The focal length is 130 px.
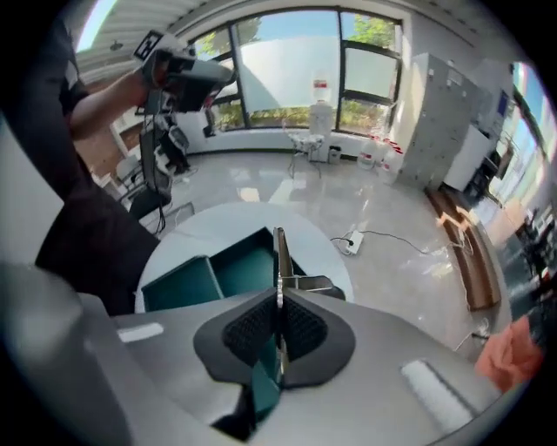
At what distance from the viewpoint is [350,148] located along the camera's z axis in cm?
181.3

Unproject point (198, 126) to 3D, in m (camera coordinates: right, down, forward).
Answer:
(-1.792, -2.176, 2.297)

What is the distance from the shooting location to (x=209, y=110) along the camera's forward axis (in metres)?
2.069

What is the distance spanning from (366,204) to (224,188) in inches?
70.30

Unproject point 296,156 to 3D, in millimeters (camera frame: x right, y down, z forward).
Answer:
(310, -1173, 2143)

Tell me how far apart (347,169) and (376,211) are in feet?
2.911

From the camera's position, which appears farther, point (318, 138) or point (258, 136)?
point (258, 136)

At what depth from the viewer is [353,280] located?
79.7cm

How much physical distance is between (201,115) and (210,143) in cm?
66.0

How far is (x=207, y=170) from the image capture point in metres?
2.212

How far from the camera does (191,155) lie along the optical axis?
295.4 centimetres

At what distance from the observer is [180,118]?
214.5 cm

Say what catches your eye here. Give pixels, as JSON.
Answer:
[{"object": "container", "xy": [218, 271]}]

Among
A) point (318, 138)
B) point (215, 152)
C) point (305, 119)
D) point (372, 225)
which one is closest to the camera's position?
point (372, 225)

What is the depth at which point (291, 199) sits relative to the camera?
139.6 cm

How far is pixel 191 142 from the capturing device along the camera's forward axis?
103.03 inches

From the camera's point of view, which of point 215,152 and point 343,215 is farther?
point 215,152

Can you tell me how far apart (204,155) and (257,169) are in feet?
6.451
